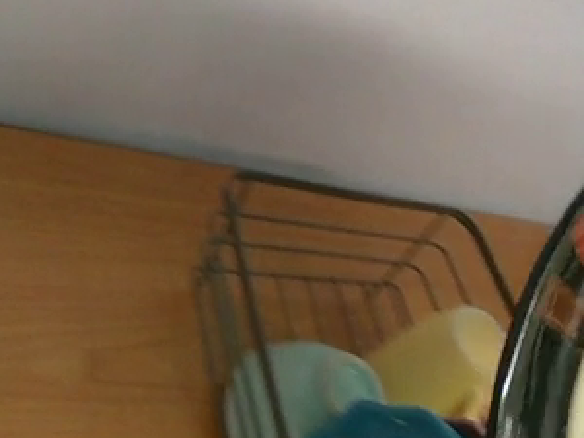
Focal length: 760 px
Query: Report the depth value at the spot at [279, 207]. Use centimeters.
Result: 71.1 centimeters.
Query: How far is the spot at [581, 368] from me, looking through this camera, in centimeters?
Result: 21.9 centimeters.
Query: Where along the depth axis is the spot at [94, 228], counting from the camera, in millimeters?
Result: 581 millimeters.
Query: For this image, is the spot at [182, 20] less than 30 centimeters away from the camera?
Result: No.
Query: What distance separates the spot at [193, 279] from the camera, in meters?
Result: 0.606 meters.
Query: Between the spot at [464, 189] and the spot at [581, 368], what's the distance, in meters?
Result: 0.656 meters.
